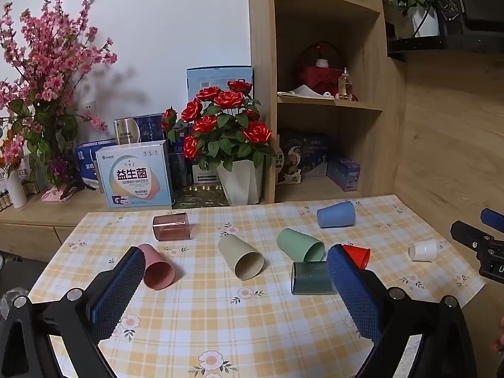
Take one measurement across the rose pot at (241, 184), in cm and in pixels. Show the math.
Physical size ~ 13.4 cm
Edges: (222, 185), (261, 180)
Size in the image = sqrt((261 - 222)**2 + (185 - 180)**2) = 39 px
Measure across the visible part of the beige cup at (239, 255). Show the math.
Physical size ~ 6.2 cm
Edges: (229, 266), (250, 245)
Size in the image = sqrt((250 - 229)**2 + (266 - 245)**2) = 30 px
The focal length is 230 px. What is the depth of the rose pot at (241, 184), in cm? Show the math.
Depth = focal length * physical size / size in the image = 230 * 13.4 / 39 = 79.0 cm
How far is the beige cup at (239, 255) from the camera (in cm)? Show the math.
Depth = focal length * physical size / size in the image = 230 * 6.2 / 30 = 47.5 cm
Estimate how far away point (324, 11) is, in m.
0.630
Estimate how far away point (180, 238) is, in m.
0.587
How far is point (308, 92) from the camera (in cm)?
76.9
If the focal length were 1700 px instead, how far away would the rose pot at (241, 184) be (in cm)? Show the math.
Depth = focal length * physical size / size in the image = 1700 * 13.4 / 39 = 584.1 cm
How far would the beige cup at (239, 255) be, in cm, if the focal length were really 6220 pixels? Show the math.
Depth = focal length * physical size / size in the image = 6220 * 6.2 / 30 = 1285.5 cm
